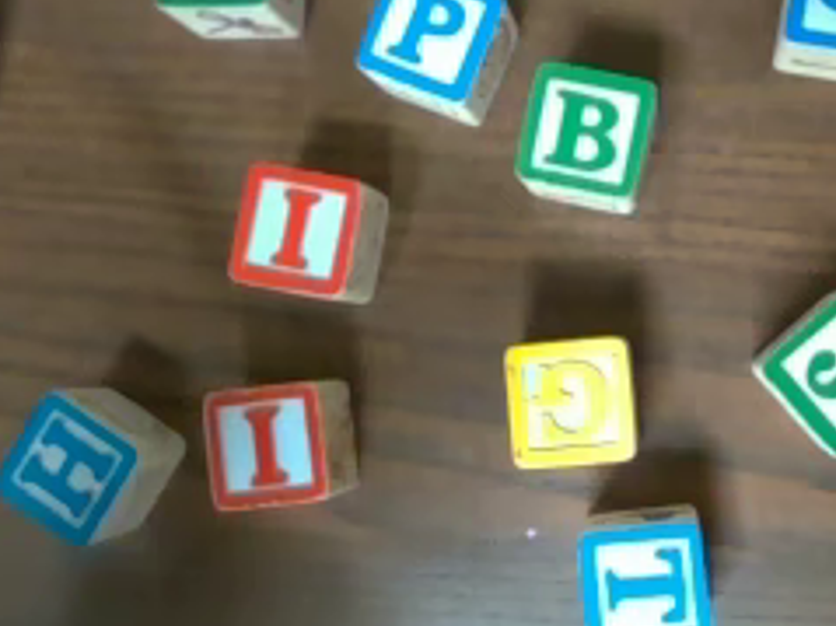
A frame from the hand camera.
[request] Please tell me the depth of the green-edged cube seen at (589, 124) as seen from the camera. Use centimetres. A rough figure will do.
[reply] From the lens, the green-edged cube seen at (589, 124) is about 28 cm away.
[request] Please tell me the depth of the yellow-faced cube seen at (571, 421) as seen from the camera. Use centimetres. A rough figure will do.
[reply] From the lens, the yellow-faced cube seen at (571, 421) is about 28 cm away.
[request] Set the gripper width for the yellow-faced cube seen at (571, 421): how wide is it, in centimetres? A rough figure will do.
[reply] The estimated width of the yellow-faced cube seen at (571, 421) is 3 cm.
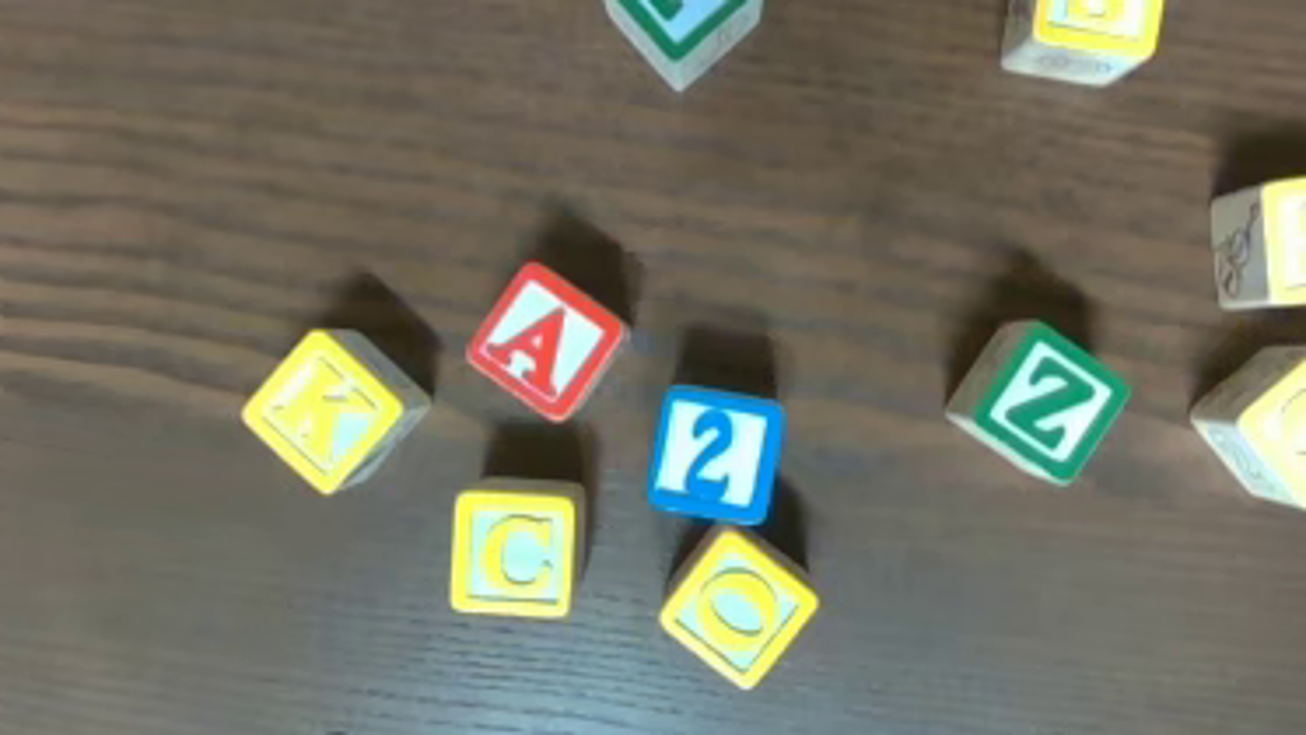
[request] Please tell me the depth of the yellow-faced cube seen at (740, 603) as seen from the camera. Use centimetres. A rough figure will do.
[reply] From the lens, the yellow-faced cube seen at (740, 603) is about 28 cm away.
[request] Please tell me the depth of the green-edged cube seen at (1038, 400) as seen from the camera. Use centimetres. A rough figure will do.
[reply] From the lens, the green-edged cube seen at (1038, 400) is about 28 cm away.
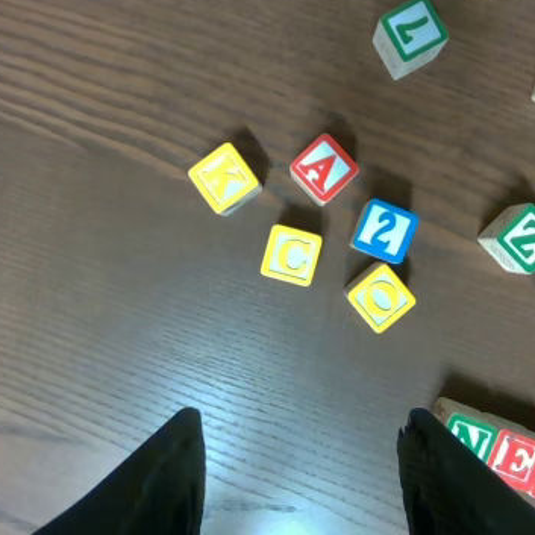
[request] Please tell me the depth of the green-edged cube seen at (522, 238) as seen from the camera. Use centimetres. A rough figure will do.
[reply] From the lens, the green-edged cube seen at (522, 238) is about 28 cm away.
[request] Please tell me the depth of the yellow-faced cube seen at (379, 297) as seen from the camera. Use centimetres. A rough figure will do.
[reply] From the lens, the yellow-faced cube seen at (379, 297) is about 28 cm away.
